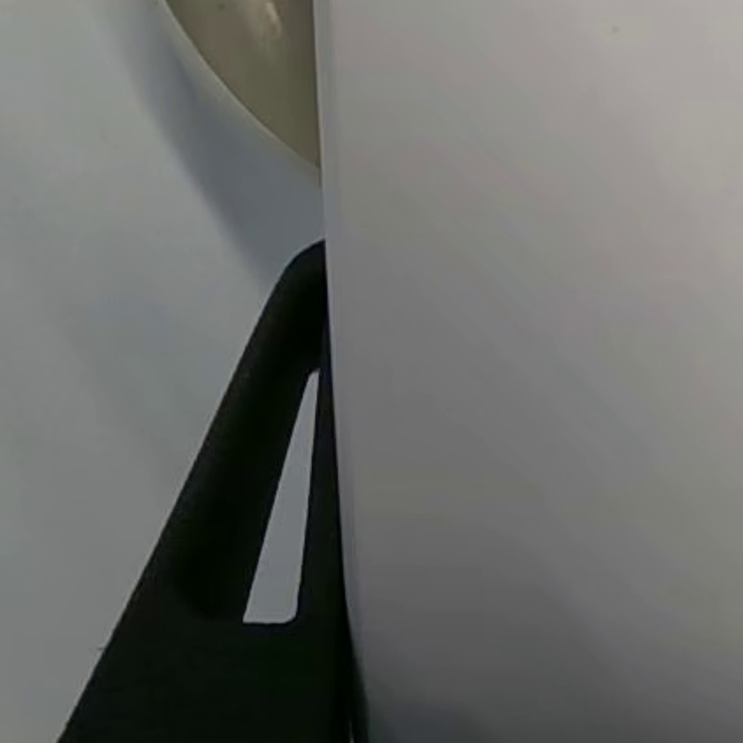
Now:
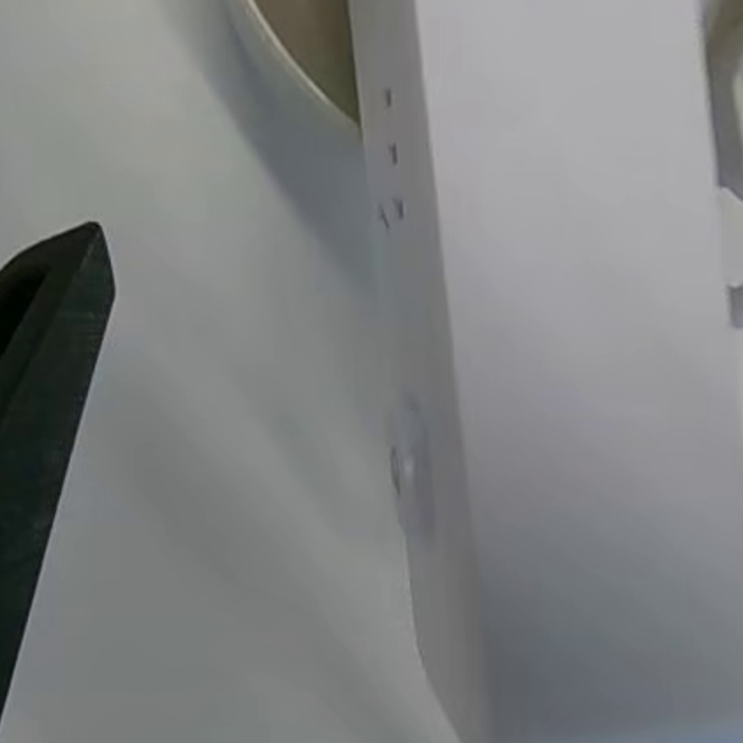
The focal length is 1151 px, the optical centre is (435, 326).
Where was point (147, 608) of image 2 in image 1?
[56, 683]
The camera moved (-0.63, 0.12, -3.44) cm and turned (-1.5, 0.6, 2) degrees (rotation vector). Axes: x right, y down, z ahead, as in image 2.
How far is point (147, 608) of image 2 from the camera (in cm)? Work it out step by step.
In image 1: (56, 683)
Lens distortion: small
Corrected for the turn = (56, 683) rotated by (1.5, -0.6, -2) degrees = (58, 665)
Shift in x = 58 - 147 = -89 px
Pixels from centre = 58 - 435 = -377 px
Depth = (focal length · move right - pixels from centre · move ahead) / shift = (1151 · (-0.63) - (-377) · (-3.44)) / (-89) = (-725.13 - 1296.88) / (-89) = -2022.01 / (-89) = 22.7 cm
